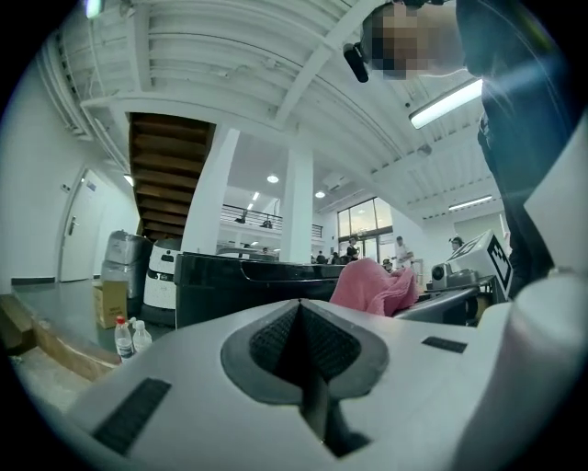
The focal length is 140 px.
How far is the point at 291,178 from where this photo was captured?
1.410 m

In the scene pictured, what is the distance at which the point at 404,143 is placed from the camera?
5.046 ft

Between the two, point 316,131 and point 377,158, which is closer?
point 316,131

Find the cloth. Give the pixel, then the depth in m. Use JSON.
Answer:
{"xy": [373, 287], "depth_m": 0.108}

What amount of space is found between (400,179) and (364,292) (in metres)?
3.257

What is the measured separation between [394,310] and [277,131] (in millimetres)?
1819

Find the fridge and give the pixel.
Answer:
(247,281)

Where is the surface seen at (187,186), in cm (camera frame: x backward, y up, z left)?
(-172.6, 69.1, 165.8)

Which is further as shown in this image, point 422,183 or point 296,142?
point 422,183

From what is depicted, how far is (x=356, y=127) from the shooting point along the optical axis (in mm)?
1494

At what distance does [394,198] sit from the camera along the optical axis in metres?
2.733

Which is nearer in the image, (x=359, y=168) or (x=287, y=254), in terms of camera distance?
(x=287, y=254)

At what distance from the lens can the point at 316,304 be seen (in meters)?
0.097

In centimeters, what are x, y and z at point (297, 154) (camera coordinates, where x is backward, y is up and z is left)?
(-140.5, 85.2, 0.6)

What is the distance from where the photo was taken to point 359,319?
0.234 feet

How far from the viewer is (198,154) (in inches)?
60.24

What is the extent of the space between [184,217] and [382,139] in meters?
3.488

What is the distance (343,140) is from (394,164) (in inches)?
40.32

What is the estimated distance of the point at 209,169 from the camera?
1.133 m
